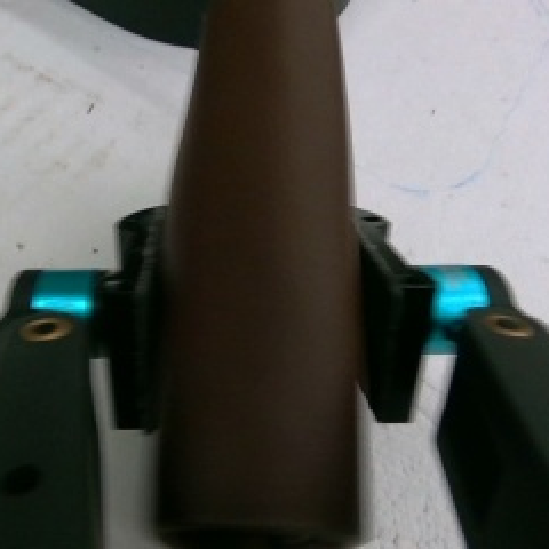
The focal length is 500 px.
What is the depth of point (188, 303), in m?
0.081
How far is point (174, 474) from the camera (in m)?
0.072
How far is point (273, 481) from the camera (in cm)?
6.8
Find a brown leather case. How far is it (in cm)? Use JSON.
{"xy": [259, 337], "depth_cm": 7.5}
